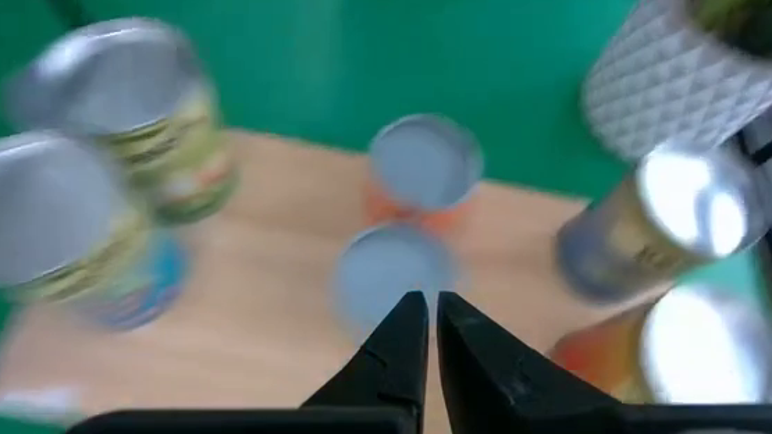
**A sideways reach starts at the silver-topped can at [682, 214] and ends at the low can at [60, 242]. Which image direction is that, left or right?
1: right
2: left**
2

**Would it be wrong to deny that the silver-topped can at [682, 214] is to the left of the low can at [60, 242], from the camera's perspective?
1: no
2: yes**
1

